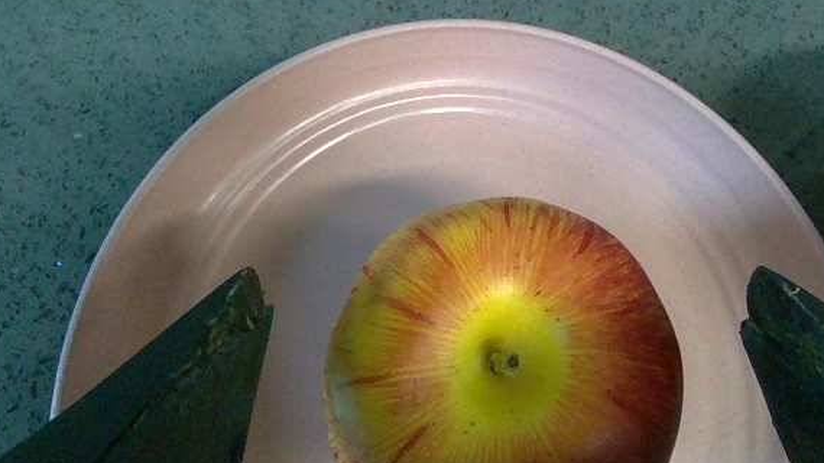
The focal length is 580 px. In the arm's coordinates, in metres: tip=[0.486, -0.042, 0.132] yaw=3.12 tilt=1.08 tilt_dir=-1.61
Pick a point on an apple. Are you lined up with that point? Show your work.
Apple: pixel (502, 356)
Where the gripper would land if it went straight down: (490, 285)
Gap right in the image ≈ 0.001 m
Gap up in the image ≈ -0.012 m
Image right, in the arm's axes = (cos(yaw), sin(yaw)) = (cos(3.12), sin(3.12)) = (-1.000, 0.022)
Image up, in the arm's axes = (-sin(yaw), cos(yaw)) = (-0.022, -1.000)
Move = gap right · image right + gap up · image up = 0.001 · (-1.000, 0.022) + (-0.012) · (-0.022, -1.000) = (-0.001, 0.012) m
New position = tip + move = (0.486, -0.042) + (-0.001, 0.012) = (0.485, -0.030) m
Length of the move = √((-0.001)² + 0.012²) = 0.012 m
Lined up (within 0.02 m)? 0.012 < 0.02, so yes
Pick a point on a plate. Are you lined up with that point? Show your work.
Plate: pixel (458, 110)
Where the gripper would land if it went straight down: (490, 285)
Gap right in the image ≈ -0.002 m
Gap up in the image ≈ 0.079 m
Image right, in the arm's axes = (cos(yaw), sin(yaw)) = (cos(3.12), sin(3.12)) = (-1.000, 0.022)
Image up, in the arm's axes = (-sin(yaw), cos(yaw)) = (-0.022, -1.000)
Move = gap right · image right + gap up · image up = -0.002 · (-1.000, 0.022) + 0.079 · (-0.022, -1.000) = (0.000, -0.079) m
New position = tip + move = (0.486, -0.042) + (0.000, -0.079) = (0.486, -0.121) m
Length of the move = √(0.000² + (-0.079)²) = 0.079 m
Lined up (within 0.02 m)? 0.079 ≥ 0.02, so no
